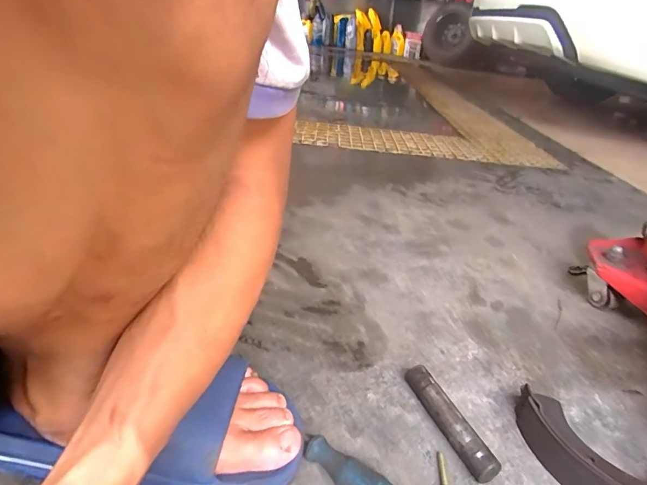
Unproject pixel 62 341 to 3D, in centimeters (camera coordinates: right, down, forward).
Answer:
(-14.9, 5.8, 26.1)

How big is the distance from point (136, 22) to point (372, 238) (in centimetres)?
64.0

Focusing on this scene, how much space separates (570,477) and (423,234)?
48.2 cm

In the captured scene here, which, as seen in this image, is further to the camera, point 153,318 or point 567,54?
point 567,54

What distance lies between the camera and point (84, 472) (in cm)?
21.4

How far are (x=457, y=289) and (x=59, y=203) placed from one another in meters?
0.549

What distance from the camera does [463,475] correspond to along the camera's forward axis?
13.64 inches

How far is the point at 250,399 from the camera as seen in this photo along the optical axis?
1.206 ft

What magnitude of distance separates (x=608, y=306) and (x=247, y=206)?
0.562 m

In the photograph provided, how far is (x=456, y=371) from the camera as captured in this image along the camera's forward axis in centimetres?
45.6

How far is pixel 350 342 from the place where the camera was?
49.3cm

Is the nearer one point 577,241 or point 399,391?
point 399,391

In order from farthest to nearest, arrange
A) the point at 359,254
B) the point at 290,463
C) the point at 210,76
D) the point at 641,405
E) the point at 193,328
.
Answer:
the point at 359,254 > the point at 641,405 > the point at 290,463 > the point at 193,328 > the point at 210,76

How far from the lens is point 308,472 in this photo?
13.89 inches

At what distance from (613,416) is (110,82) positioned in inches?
20.41

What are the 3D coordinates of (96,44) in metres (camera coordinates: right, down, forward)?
(-0.052, -0.046, 0.105)

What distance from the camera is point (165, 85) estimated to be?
0.381 feet

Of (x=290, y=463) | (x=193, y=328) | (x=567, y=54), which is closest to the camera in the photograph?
(x=193, y=328)

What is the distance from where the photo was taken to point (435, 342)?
1.635 feet

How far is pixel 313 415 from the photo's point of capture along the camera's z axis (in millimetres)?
404

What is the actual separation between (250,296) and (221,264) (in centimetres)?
3.0

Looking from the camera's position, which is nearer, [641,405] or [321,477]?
[321,477]

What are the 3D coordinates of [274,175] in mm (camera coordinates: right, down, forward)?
(-32, -45, 290)
